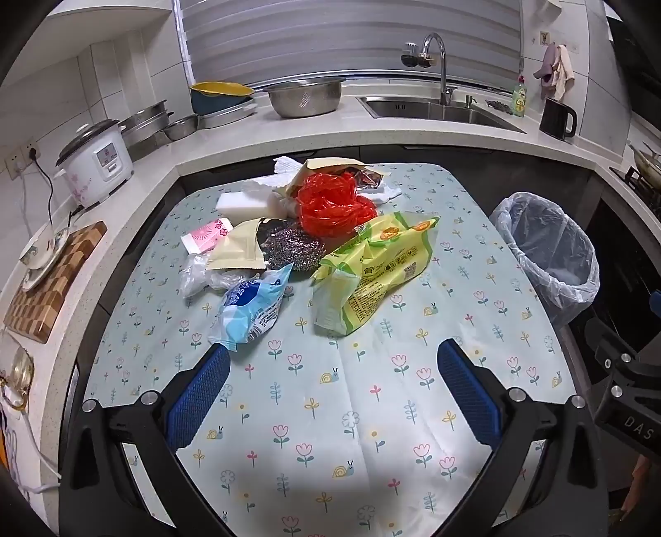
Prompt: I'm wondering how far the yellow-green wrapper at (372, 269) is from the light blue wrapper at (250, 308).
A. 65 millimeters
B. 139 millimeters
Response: B

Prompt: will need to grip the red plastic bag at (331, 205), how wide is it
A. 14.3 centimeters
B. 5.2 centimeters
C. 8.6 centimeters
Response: C

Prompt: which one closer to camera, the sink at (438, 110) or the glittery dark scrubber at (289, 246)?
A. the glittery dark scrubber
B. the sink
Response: A

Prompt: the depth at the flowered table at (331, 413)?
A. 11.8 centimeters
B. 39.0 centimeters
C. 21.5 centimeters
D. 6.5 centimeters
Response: C

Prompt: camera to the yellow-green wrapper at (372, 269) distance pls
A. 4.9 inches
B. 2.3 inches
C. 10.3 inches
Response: C

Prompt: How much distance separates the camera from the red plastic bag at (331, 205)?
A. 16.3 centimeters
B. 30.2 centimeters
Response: B

